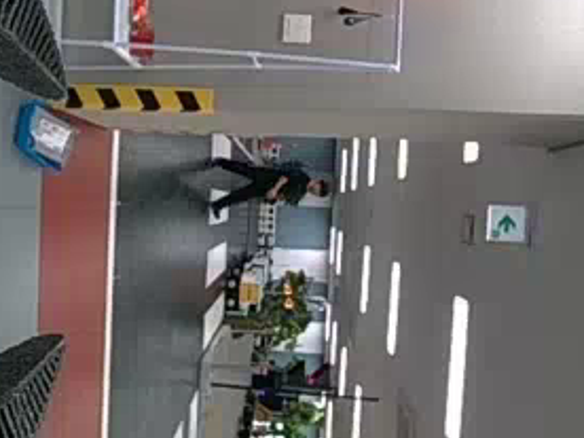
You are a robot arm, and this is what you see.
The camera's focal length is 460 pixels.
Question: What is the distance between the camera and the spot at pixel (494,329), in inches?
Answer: Approximately 139.0 inches.

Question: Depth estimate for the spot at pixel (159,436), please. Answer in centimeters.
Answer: It's roughly 457.0 centimeters from the lens.

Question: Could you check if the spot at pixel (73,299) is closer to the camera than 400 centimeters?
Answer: yes

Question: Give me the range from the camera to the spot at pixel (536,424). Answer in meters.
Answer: Somewhere near 2.899 meters.

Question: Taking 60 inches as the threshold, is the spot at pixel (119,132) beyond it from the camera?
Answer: yes

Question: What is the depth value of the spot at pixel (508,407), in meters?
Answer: Roughly 3.232 meters.

